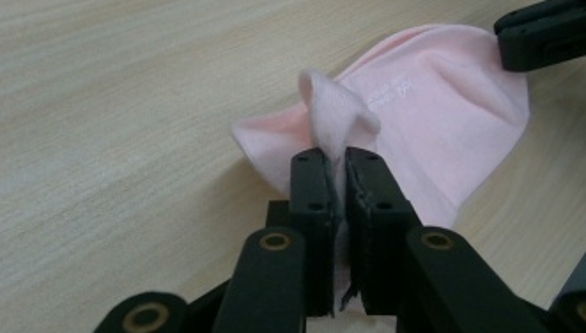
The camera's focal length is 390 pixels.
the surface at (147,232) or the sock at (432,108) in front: the surface at (147,232)
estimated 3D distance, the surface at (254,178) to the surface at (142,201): 4 cm
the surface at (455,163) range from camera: 18 cm
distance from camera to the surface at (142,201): 14 cm
